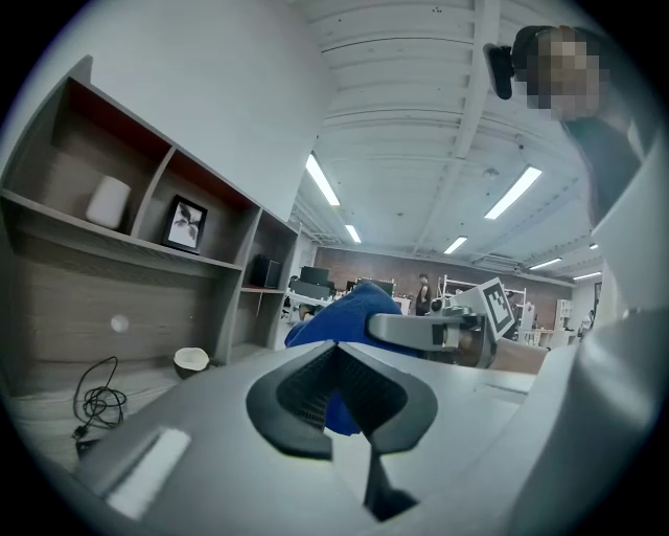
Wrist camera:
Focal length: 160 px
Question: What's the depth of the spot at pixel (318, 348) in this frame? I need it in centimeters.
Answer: 9.8 centimeters.

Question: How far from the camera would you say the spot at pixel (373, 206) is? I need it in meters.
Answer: 3.379 meters.

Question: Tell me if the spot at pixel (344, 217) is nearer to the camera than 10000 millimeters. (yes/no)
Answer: Yes.

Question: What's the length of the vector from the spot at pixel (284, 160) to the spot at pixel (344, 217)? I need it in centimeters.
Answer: 350.6 centimeters.

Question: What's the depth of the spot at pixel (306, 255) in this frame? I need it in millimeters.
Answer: 5432 millimeters.

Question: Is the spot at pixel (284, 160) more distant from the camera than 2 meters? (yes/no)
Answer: No.

